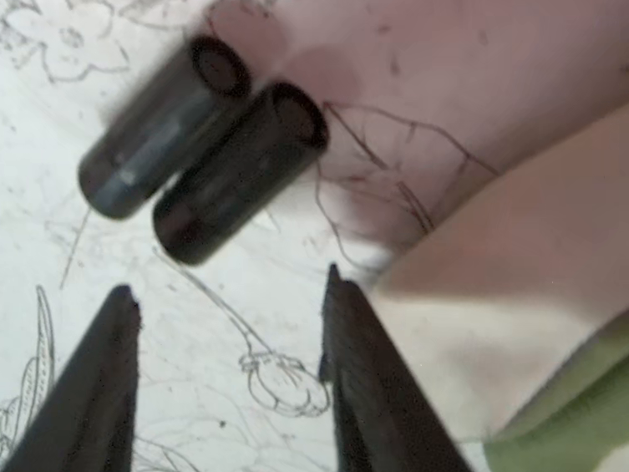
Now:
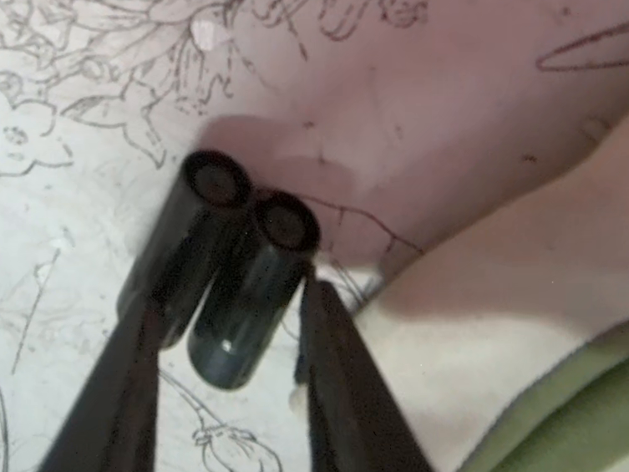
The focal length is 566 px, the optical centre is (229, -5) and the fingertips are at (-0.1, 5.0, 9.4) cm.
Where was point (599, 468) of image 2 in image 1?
out of view
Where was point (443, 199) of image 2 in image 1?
[527, 114]
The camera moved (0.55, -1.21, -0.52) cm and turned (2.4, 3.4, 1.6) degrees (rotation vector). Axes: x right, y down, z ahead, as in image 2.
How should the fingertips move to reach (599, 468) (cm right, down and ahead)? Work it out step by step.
In image 1: out of view, so can't triangulate
Estimated depth ≈ 10.0 cm
Right of the camera ≈ 6.5 cm
Down from the camera ≈ 7.8 cm
Offset = (right, down, depth) − fingertips = (6.5, 7.8, 10.0) − (-0.1, 5.0, 9.4) = (6.6, 2.8, 0.6) cm
Between the fingers? no
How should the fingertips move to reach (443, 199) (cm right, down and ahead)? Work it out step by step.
In image 1: (527, 114)
Lens distortion: small
Corrected for the turn = (527, 114) rotated by (-2.4, -3.4, -1.6) degrees = (491, 127)
Disparity in y = 127 − 199 = -72 px
Pixels from centre = 127 − (-5) = 132 px
Depth = (focal length × move down − pixels from centre × move ahead) / disparity = (566 × (-1.21) − 132 × (-0.52)) / (-72) = (-684.86 − (-68.64)) / (-72) = -616.22 / (-72) = 8.6 cm
Right of the camera ≈ 3.2 cm
Down from the camera ≈ 2.9 cm
Offset = (right, down, depth) − fingertips = (3.2, 2.9, 8.6) − (-0.1, 5.0, 9.4) = (3.3, -2.1, -0.8) cm
Between the fingers? no
